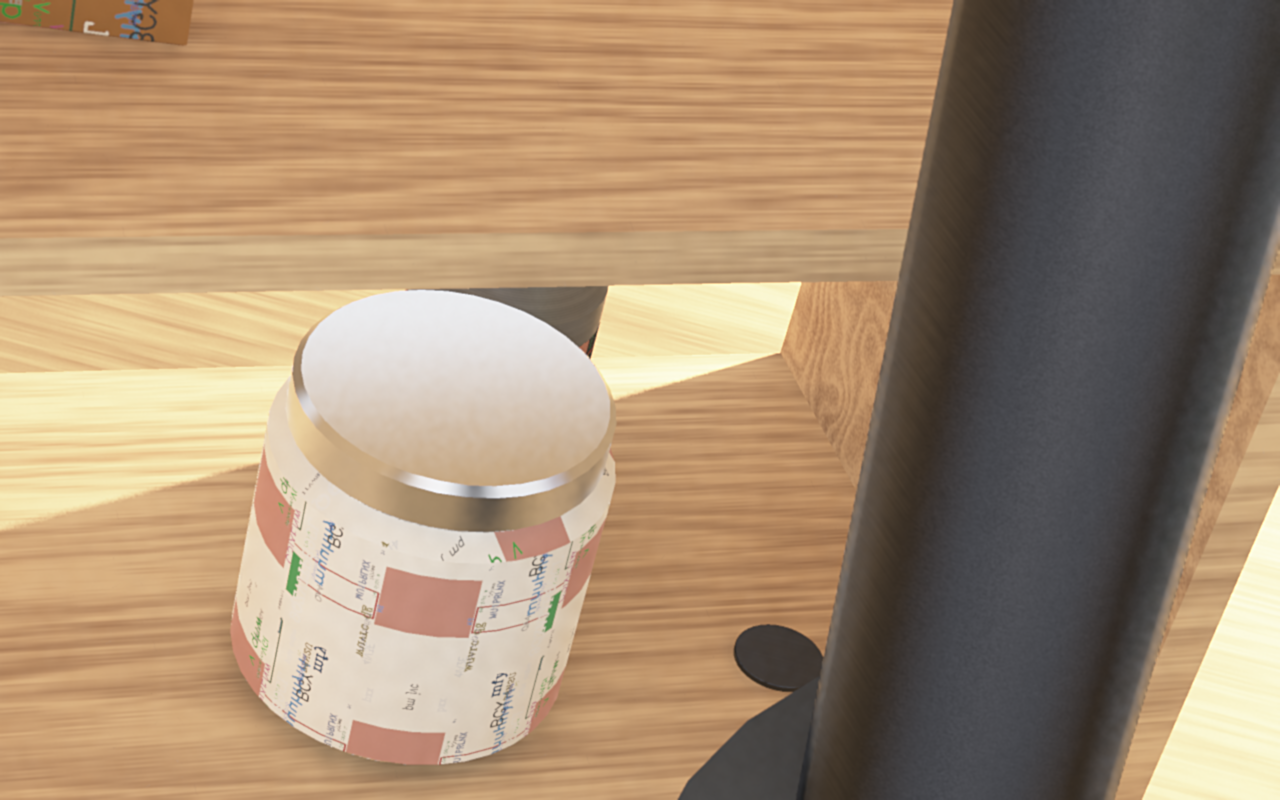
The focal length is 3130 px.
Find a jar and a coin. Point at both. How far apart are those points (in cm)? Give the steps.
Jar: at (424, 527), depth ≈ 76.0 cm
Coin: at (777, 657), depth ≈ 87.2 cm
Difference across the image ≈ 9.9 cm
Depth difference = 87.2 − 76.0 = 11.2 cm
Straight-line distance = √(difference across the image² + depth difference²) = √(9.9² + 11.2²) = 14.9 cm
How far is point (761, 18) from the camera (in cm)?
72.2
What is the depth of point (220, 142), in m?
0.635
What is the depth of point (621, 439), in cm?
93.8
